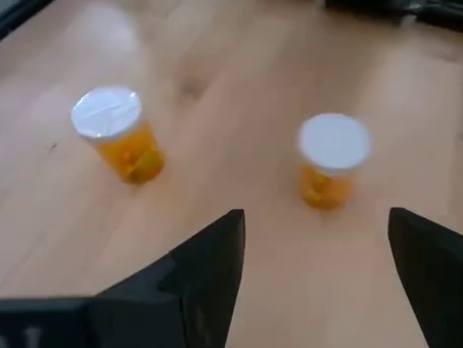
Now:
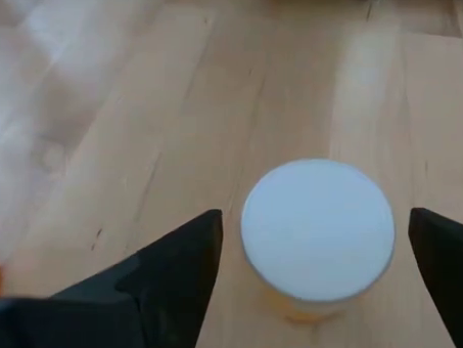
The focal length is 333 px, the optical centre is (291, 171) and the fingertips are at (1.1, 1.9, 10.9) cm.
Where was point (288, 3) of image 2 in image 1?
[344, 23]
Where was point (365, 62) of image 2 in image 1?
[390, 72]
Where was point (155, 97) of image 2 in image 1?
[249, 74]
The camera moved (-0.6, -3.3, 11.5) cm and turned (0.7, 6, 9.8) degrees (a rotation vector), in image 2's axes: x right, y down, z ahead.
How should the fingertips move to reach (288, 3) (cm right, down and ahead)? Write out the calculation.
In image 1: (344, 23)
Lens distortion: small
Corrected for the turn = (344, 23) rotated by (-0.7, -6, -9.8) degrees = (284, 25)
Parallax in y = 25 - 3 = 22 px
Pixels from centre = 25 - 171 = -146 px
Depth = (focal length * move down - pixels from centre * move ahead) / parallax = (333 * (-3.3) - (-146) * 11.5) / 22 = (-1098.9 - (-1679)) / 22 = 580.1 / 22 = 26.4 cm
Right of the camera = (x - centre x) * depth / focal length = (288 - 291) * 26.4 / 333 = -0.2 cm
Down from the camera = (y - centre y) * depth / focal length = (3 - 171) * 26.4 / 333 = -13.3 cm
Offset = (right, down, depth) - fingertips = (-0.2, -13.3, 26.4) - (1.1, 1.9, 10.9) = (-1.3, -15.2, 15.5) cm
Between the fingers? no
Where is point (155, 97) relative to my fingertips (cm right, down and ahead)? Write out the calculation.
In image 1: (249, 74)
Lens distortion: small
Corrected for the turn = (249, 74) rotated by (-0.7, -6, -9.8) degrees = (197, 88)
Parallax in x = 197 - 155 = 42 px
Pixels from centre = 197 - 291 = -94 px
Depth = (focal length * move right - pixels from centre * move ahead) / parallax = (333 * (-0.6) - (-94) * 11.5) / 42 = (-199.8 - (-1081)) / 42 = 881.2 / 42 = 21.0 cm
Right of the camera = (x - centre x) * depth / focal length = (155 - 291) * 21.0 / 333 = -8.6 cm
Down from the camera = (y - centre y) * depth / focal length = (97 - 171) * 21.0 / 333 = -4.7 cm
Offset = (right, down, depth) - fingertips = (-8.6, -4.7, 21.0) - (1.1, 1.9, 10.9) = (-9.7, -6.6, 10.1) cm
Between the fingers? no
